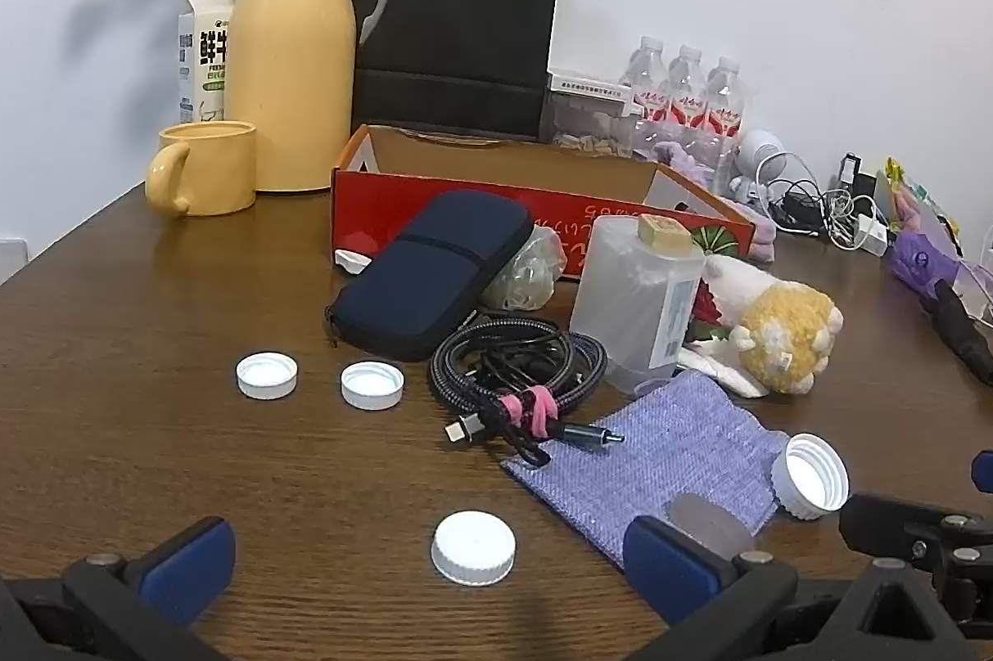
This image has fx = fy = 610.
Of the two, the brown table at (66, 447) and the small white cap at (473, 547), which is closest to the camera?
small white cap

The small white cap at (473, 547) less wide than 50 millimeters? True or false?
True

